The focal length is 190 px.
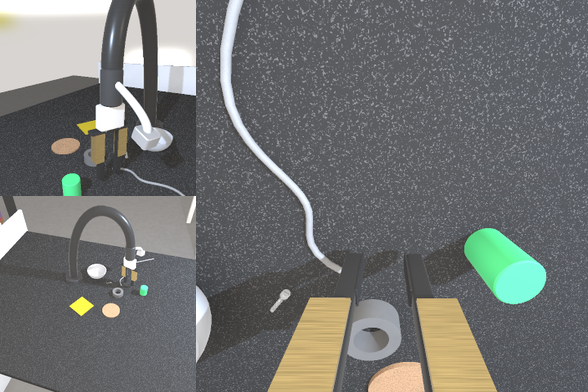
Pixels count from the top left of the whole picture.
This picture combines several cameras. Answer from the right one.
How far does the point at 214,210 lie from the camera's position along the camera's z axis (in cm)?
13.8

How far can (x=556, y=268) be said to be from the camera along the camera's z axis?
0.614ft

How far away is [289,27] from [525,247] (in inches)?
9.51

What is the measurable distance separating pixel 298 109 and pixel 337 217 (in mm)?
81

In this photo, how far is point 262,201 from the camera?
0.14 metres

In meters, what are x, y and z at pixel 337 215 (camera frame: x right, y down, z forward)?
(-0.044, 0.015, 0.149)

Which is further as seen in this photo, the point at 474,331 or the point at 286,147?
the point at 474,331

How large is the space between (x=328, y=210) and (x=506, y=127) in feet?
0.48

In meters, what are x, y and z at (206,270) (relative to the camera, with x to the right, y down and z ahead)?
(-0.156, 0.063, 0.153)

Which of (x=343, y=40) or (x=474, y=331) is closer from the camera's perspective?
(x=343, y=40)

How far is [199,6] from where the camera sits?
10.1 centimetres

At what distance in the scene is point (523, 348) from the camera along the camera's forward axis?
0.22m

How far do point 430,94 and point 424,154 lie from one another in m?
0.04

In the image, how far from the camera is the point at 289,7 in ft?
0.35

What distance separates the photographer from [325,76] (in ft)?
0.39

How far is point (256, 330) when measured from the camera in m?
0.18

